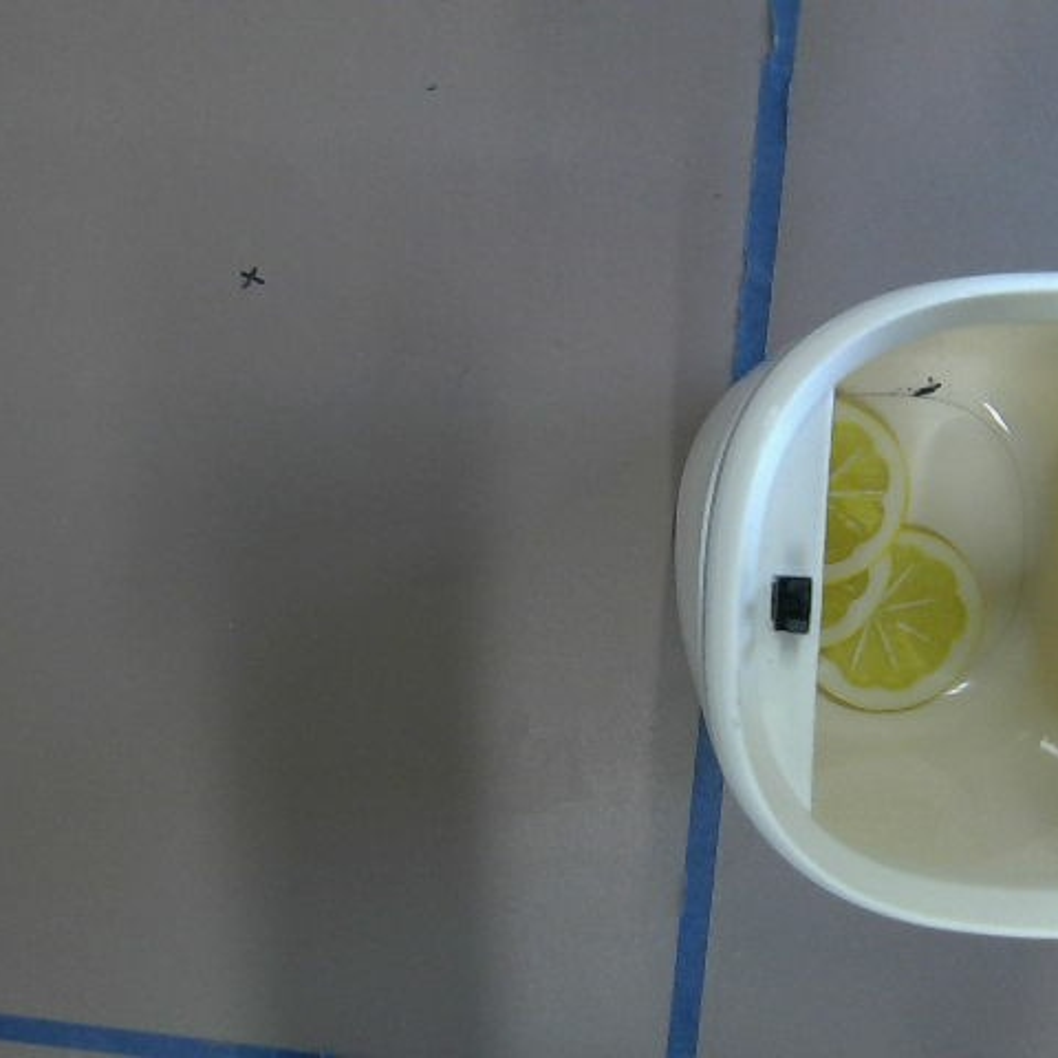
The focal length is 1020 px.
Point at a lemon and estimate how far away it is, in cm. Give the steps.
Pixel: (911, 649)
Endpoints: (861, 709), (961, 556)
Apparent size = sqrt((961 - 861)**2 + (709 - 556)**2) = 183 px
True size ~ 6.0 cm
Distance = focal length * true size / apparent size = 1020 * 6.0 / 183 = 33.4 cm
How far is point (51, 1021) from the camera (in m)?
0.373
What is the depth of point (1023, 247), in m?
0.326
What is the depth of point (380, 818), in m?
0.359
